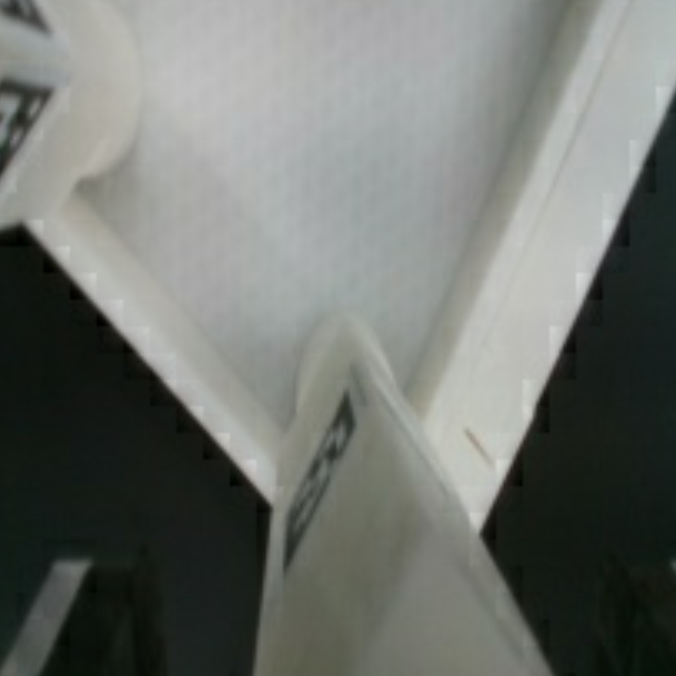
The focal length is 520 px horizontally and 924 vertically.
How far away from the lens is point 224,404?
16.1 centimetres

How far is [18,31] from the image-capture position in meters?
0.092

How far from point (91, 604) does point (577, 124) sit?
0.147m

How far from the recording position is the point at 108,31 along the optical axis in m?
0.147

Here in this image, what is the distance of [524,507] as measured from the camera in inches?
7.90

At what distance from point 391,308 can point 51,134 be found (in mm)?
109

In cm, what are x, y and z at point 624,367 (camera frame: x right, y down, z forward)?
(10.7, 0.6, 19.7)

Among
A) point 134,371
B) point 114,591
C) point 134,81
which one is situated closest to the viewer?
point 114,591

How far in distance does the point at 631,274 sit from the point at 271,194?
0.432 ft

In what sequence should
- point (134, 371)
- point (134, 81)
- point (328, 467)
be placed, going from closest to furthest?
1. point (328, 467)
2. point (134, 81)
3. point (134, 371)

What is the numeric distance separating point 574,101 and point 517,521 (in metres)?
0.091

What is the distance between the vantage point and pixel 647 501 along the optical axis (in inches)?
8.04

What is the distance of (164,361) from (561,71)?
0.432 feet

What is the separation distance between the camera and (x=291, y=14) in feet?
0.567

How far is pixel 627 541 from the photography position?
0.206 meters

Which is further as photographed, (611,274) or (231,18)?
(611,274)

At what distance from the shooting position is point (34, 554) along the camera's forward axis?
0.191 meters

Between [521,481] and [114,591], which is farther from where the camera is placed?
[521,481]

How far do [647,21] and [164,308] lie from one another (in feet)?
0.515

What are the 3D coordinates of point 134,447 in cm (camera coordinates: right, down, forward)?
(-7.2, 2.2, 18.8)

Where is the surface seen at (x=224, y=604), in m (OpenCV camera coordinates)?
(-0.042, 0.056, 0.197)

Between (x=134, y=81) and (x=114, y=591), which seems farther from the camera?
(x=134, y=81)

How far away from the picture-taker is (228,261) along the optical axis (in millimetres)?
181
